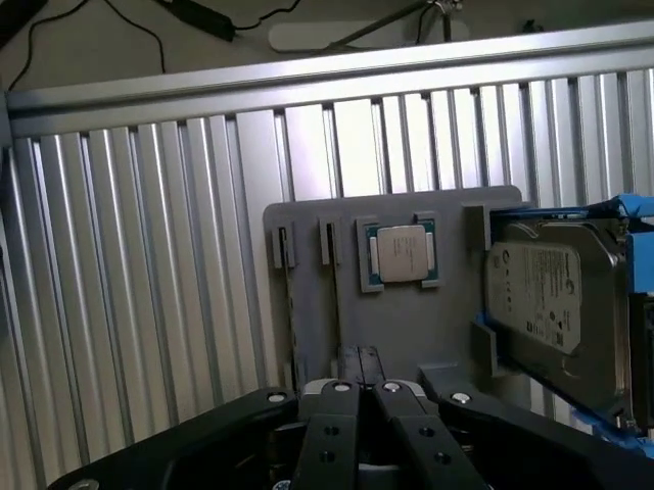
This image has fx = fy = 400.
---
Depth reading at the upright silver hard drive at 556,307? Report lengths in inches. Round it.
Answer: 9 in
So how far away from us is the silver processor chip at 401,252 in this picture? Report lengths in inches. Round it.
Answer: 12 in
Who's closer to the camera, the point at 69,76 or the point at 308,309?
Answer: The point at 308,309
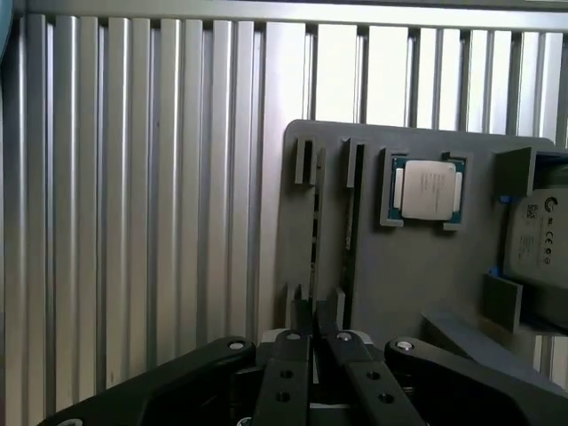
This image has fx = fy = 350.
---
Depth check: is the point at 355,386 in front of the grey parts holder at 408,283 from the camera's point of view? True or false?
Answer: True
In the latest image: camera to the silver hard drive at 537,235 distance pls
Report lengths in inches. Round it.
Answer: 9 in
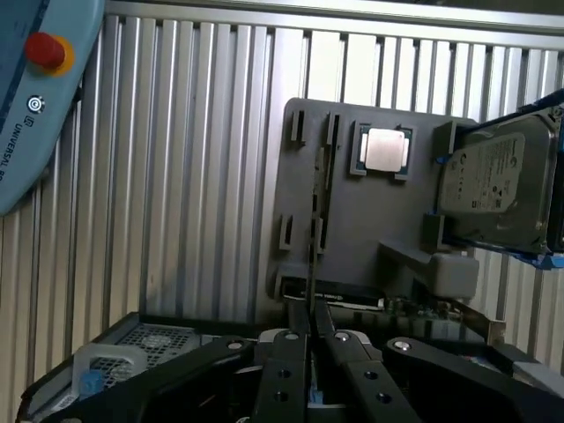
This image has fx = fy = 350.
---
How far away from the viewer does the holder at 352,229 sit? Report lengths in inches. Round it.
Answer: 15 in
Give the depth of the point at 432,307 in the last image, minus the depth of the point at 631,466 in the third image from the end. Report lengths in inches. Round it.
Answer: 10 in
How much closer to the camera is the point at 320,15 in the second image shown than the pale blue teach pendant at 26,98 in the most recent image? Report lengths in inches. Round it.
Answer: 3 in
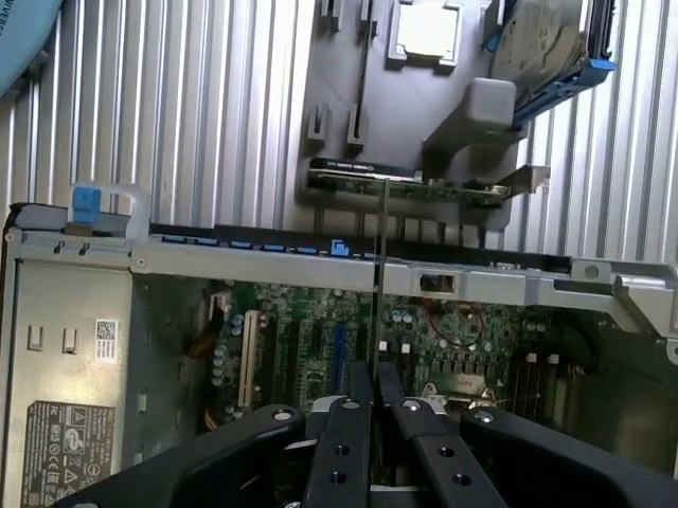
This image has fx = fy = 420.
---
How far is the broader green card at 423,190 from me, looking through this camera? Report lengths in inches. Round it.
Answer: 13 in
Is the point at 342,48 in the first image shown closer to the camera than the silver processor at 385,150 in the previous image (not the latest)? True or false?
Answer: False
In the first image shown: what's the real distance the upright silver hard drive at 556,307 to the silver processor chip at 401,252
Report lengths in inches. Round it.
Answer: 5 in
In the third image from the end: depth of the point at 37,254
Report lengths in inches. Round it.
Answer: 11 in
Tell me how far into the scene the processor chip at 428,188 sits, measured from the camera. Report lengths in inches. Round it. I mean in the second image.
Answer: 10 in
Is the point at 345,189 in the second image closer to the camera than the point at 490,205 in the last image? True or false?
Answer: True
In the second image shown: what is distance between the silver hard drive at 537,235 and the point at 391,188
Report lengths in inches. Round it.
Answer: 4 in
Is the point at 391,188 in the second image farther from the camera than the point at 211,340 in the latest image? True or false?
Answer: False
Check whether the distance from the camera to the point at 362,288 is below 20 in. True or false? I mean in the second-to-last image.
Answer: True
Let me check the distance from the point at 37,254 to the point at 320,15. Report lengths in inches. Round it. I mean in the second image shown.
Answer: 11 in
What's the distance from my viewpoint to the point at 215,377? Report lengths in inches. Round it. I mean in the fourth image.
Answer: 15 in
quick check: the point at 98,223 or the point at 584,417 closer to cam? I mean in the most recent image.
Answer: The point at 98,223
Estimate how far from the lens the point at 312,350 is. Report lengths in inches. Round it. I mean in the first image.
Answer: 13 in
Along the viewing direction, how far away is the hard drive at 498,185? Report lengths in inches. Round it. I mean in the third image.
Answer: 11 in
